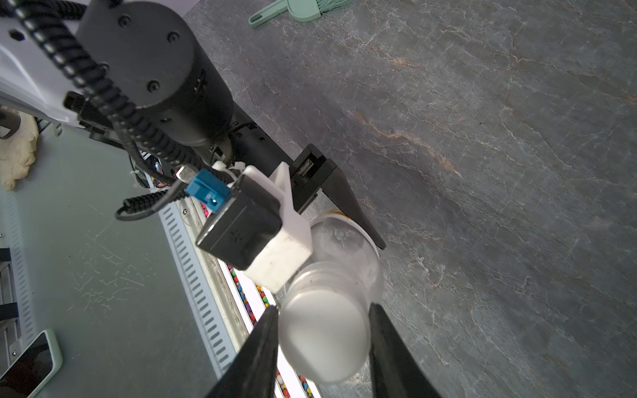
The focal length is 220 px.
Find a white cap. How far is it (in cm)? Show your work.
Pixel: (323, 319)
Opposite edges: (278, 326), (368, 319)
Size in pixels = sqrt((368 - 278)^2 + (326 - 319)^2) = 90 px
Real size: about 3.5 cm
Distance = focal length * real size / size in pixels = 220 * 3.5 / 90 = 8.6 cm
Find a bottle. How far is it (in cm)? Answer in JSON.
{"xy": [337, 284], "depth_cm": 9.0}
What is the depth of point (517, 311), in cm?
25.2
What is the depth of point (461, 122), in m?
0.303
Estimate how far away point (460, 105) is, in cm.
30.7
